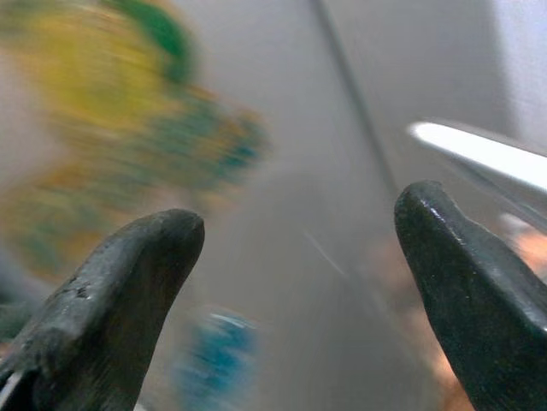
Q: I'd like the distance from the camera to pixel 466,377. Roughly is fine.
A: Around 3 inches
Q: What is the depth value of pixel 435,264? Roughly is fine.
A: Around 3 inches
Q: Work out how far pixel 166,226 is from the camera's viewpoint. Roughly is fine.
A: Around 3 inches
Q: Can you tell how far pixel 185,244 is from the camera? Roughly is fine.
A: Around 4 inches
